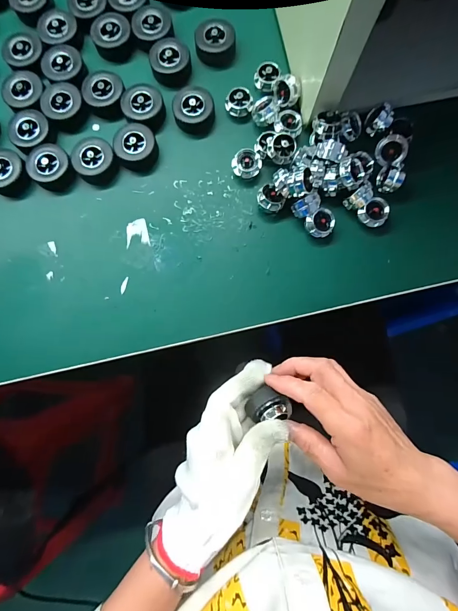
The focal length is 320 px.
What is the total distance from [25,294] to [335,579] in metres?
0.33

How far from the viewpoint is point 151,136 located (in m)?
0.29

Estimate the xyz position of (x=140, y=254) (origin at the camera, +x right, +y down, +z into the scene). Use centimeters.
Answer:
(-8.0, -4.6, 28.6)

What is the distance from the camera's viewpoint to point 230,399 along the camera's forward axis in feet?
0.86

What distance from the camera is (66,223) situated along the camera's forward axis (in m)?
0.29

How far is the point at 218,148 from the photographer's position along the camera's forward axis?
305 millimetres

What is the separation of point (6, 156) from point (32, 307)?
0.14 metres

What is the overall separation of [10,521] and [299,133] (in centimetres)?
65.8

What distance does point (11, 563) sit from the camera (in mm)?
487

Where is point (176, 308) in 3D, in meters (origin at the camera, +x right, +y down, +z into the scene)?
(-0.046, 0.003, 0.277)

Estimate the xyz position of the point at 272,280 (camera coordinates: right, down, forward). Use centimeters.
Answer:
(3.9, -2.2, 28.4)

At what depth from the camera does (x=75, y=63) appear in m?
0.31

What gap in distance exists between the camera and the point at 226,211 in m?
0.29

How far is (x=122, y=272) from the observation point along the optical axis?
0.931ft

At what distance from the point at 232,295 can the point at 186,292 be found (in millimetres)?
41

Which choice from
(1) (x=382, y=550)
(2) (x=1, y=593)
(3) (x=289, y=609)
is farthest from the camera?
(2) (x=1, y=593)

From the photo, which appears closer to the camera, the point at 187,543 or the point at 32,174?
the point at 187,543

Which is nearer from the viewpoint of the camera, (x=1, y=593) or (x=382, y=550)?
(x=382, y=550)

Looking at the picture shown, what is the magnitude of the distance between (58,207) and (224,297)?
0.18 meters

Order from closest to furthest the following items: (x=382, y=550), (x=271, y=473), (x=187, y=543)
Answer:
(x=187, y=543) → (x=382, y=550) → (x=271, y=473)

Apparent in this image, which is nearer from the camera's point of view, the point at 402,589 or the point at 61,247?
the point at 402,589

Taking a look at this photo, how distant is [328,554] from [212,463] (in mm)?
107

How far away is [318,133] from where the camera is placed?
10.91 inches
